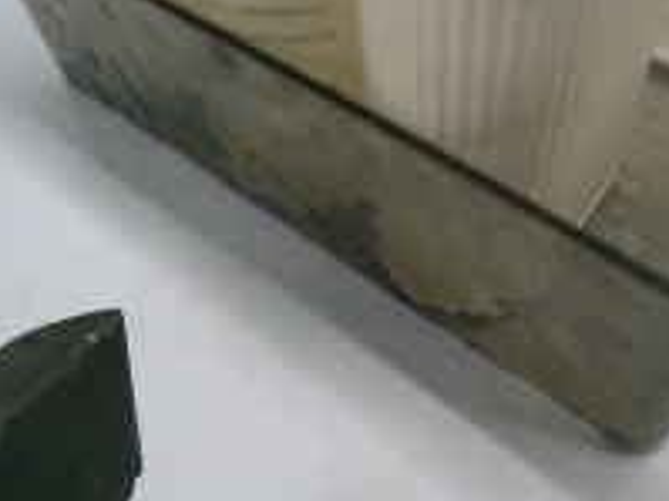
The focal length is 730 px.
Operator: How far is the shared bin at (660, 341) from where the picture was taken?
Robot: Around 14.3 cm.
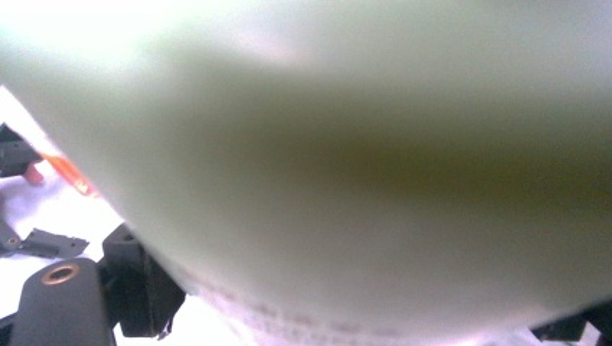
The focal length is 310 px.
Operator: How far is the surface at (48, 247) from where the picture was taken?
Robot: Around 24.0 cm.
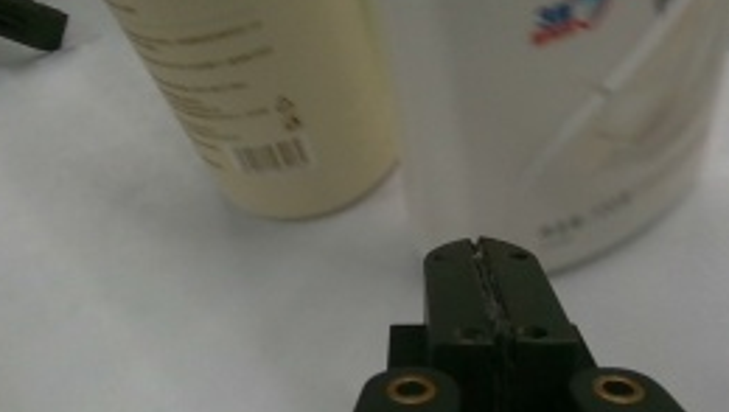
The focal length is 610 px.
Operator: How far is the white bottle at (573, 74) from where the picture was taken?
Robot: Around 13.7 cm.
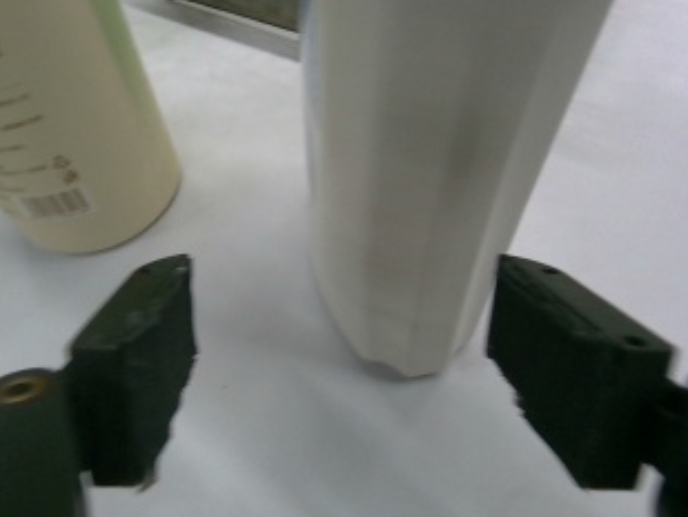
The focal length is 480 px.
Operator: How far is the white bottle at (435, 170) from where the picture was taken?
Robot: Around 10.5 cm.
